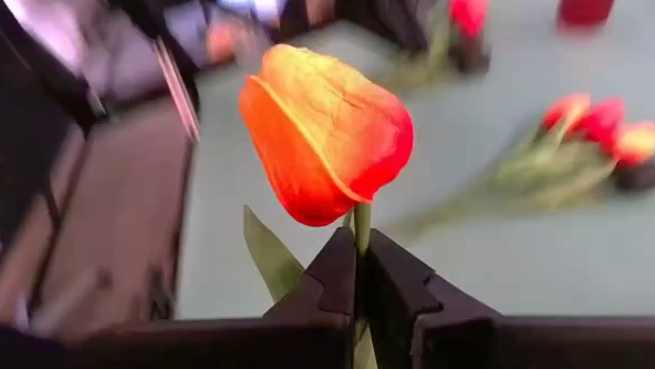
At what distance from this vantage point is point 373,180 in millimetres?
87

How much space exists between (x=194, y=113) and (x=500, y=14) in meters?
0.529

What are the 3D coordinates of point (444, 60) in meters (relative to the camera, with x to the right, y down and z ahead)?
(0.167, -0.178, 0.510)

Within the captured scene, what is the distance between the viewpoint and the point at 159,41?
59.5cm

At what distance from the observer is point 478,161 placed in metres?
0.426

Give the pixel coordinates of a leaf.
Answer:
(266,254)

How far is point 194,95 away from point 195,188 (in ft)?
0.682

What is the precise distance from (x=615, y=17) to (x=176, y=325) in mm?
629

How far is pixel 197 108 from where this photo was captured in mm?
659

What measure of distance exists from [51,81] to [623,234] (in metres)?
0.872

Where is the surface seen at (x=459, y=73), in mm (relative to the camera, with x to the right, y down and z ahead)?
(185, -155, 498)

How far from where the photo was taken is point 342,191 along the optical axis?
0.277 feet

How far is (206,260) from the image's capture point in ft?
1.580

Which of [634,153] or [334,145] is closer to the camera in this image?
[334,145]

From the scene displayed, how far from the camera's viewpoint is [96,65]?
112.37 inches

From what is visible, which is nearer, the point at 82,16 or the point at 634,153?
the point at 634,153

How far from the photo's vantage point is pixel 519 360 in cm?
3.6

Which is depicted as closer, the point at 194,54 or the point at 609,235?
the point at 609,235
